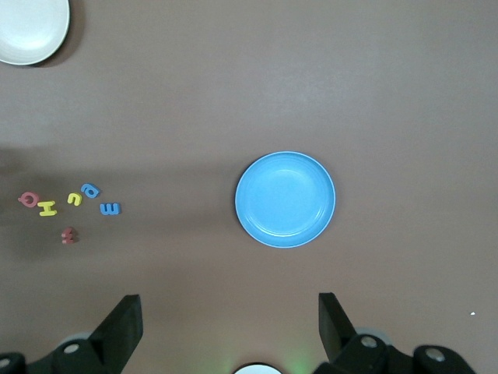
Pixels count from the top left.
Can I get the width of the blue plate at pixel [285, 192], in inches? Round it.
Approx. 8 in.
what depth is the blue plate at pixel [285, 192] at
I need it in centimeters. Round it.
Approx. 61 cm.
